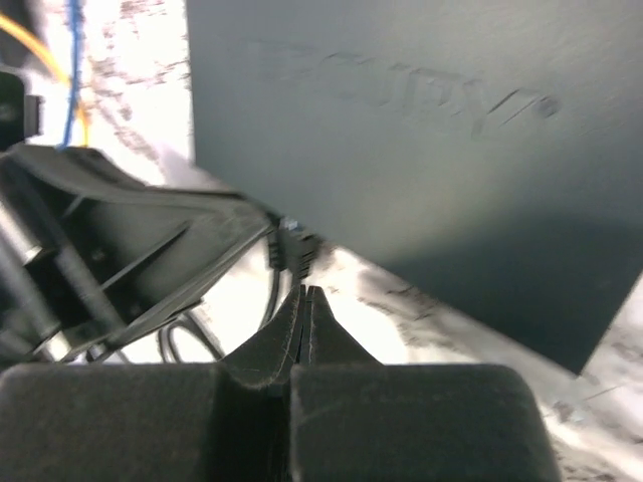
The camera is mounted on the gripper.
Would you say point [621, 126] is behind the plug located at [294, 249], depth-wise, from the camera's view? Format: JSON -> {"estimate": false}
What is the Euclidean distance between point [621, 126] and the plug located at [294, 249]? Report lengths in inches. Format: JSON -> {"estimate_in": 4.7}
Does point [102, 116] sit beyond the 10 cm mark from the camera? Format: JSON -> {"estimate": true}
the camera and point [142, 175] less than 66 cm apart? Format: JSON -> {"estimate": true}
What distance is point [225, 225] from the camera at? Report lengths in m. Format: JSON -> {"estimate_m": 0.163}
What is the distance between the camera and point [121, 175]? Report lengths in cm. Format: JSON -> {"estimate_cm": 20.1}
